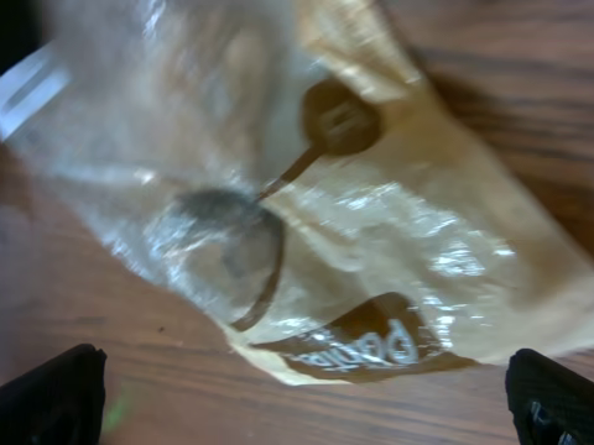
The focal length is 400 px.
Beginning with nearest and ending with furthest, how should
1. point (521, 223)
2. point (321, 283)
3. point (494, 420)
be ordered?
point (521, 223), point (321, 283), point (494, 420)

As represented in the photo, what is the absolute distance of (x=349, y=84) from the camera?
10.7cm

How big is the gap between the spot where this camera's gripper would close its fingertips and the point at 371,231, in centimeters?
3.9

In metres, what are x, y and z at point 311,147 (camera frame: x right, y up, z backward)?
(0.004, 0.020, -0.106)

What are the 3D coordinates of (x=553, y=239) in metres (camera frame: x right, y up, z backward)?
(0.066, -0.004, -0.099)

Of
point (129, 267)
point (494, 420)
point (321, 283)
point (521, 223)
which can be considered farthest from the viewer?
point (129, 267)

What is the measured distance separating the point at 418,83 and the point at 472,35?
1.7cm

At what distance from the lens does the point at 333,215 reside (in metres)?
0.11

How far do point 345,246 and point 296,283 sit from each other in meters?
0.02

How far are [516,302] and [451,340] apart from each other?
0.02 meters

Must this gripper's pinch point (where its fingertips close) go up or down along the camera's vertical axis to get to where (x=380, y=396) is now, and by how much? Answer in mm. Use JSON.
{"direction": "down", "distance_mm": 49}

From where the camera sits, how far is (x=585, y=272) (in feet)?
0.33

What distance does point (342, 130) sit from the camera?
10.4cm

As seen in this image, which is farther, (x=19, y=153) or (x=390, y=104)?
(x=19, y=153)

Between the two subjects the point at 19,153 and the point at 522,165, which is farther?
the point at 19,153

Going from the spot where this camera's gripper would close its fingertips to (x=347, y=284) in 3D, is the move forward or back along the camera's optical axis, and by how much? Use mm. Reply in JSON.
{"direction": "forward", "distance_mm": 27}

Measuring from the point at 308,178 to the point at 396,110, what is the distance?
0.03m

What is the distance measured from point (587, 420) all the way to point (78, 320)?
256 millimetres

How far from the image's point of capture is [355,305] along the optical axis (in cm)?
12.3

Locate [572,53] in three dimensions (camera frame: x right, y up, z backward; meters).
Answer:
(0.066, 0.040, -0.092)

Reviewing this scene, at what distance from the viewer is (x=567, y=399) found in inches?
2.85

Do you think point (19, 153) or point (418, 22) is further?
point (19, 153)

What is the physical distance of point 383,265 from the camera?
113 millimetres

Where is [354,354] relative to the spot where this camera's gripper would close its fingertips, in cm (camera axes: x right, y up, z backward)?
(1.4, -0.8, -3.2)

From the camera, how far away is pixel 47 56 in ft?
0.42

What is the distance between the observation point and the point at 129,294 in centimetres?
21.2

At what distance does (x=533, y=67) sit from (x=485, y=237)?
0.04 meters
